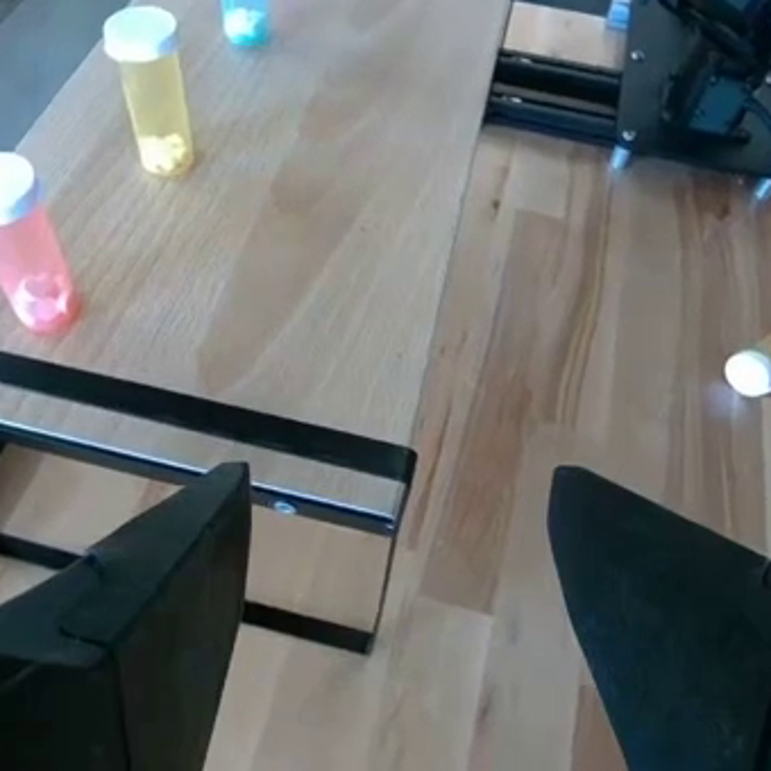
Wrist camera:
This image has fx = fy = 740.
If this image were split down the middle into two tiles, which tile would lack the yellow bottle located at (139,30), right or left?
right
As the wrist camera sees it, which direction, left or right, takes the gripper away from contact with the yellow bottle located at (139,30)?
right
